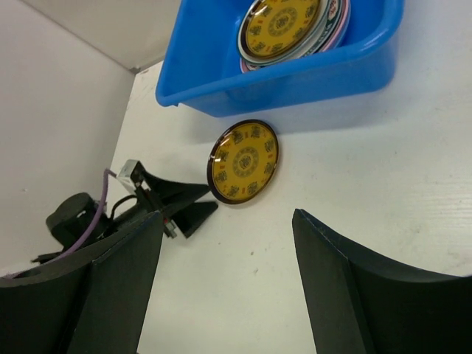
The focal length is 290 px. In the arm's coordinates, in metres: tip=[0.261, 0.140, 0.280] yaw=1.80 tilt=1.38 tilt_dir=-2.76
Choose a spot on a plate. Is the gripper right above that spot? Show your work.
Plate: pixel (245, 161)
Going straight down, the gripper lands at: (373, 272)
Error right in the image ≈ -0.167 m
Error up in the image ≈ 0.199 m
Image right, in the arm's axes = (cos(yaw), sin(yaw)) = (cos(1.80), sin(1.80)) = (-0.227, 0.974)
Image up, in the arm's axes = (-sin(yaw), cos(yaw)) = (-0.974, -0.227)
Move = error right · image right + error up · image up = -0.167 · (-0.227, 0.974) + 0.199 · (-0.974, -0.227) = (-0.156, -0.208) m
Target = tip + move = (0.261, 0.140) + (-0.156, -0.208) = (0.105, -0.068) m
Length of the move = √((-0.156)² + (-0.208)²) = 0.260 m
Lined up (within 0.02 m)? 0.260 ≥ 0.02, so no
